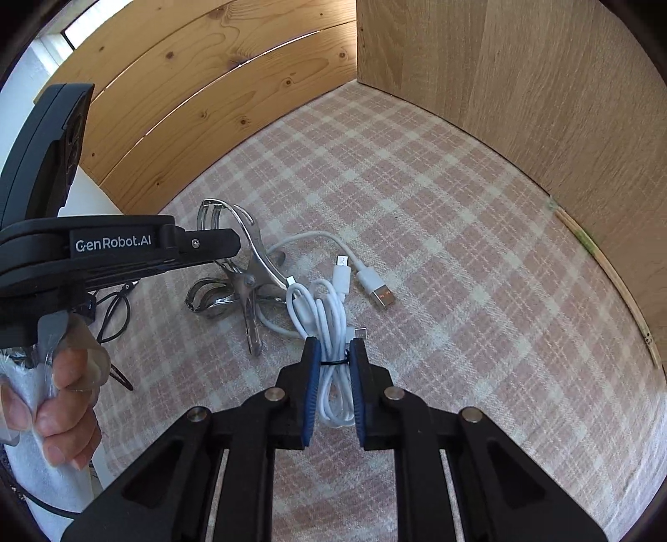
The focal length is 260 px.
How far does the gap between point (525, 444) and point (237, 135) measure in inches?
15.15

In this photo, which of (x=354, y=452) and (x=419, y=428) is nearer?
(x=419, y=428)

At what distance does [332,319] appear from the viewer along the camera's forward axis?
122 mm

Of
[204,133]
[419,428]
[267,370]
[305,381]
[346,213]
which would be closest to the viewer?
[419,428]

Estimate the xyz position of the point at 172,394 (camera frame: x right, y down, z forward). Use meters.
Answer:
(-0.131, 0.094, 0.164)

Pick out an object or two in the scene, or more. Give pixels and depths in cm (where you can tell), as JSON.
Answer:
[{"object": "bundled white USB cable", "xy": [329, 329]}, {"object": "pink-and-white checked cloth", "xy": [438, 234], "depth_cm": 16.5}]

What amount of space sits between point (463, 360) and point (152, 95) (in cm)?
42.8

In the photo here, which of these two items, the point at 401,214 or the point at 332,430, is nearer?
the point at 332,430

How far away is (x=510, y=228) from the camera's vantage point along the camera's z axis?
154 mm

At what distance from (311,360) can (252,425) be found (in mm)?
40

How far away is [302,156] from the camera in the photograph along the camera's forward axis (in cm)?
22.4

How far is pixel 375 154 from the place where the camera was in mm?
205

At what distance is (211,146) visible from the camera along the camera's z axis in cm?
24.3

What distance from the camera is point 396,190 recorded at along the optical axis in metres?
0.186

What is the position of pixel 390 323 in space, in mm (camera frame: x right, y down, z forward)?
(35, 27, 152)

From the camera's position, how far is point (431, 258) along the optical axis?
0.161 metres

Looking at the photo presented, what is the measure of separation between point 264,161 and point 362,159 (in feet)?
0.330

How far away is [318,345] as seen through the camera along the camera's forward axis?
0.113 m
